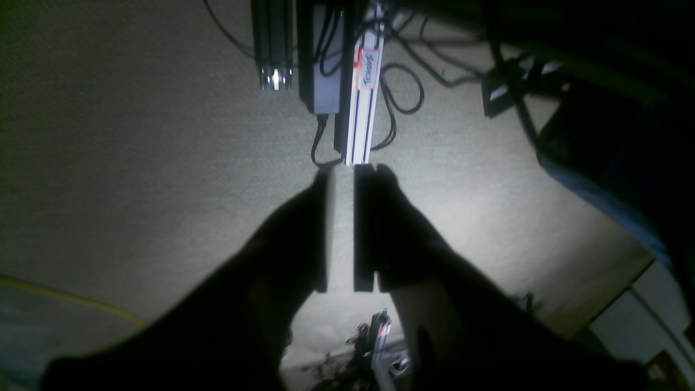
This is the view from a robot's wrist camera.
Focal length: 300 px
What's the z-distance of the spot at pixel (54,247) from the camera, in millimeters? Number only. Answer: 677
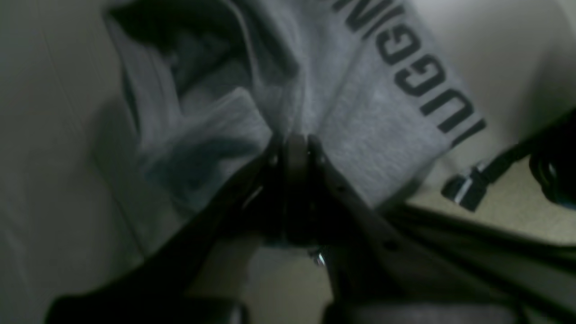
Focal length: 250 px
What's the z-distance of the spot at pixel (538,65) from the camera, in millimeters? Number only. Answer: 192
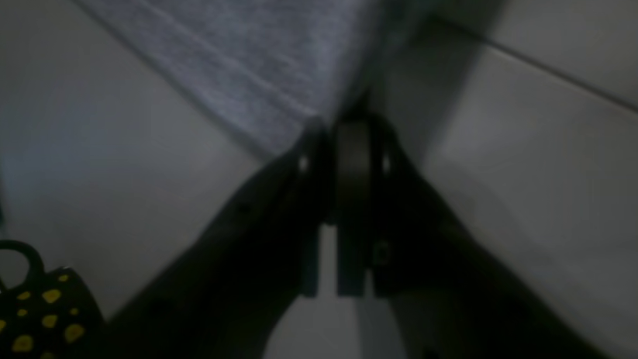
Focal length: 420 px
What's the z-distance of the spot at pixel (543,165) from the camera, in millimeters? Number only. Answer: 82
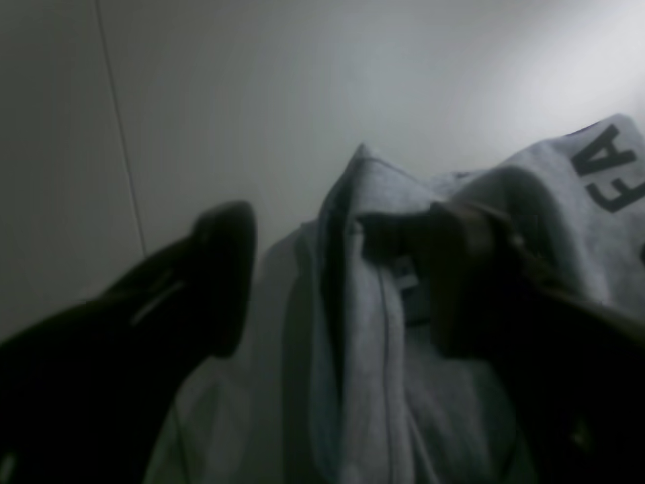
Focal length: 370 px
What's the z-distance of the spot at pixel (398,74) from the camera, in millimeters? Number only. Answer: 217
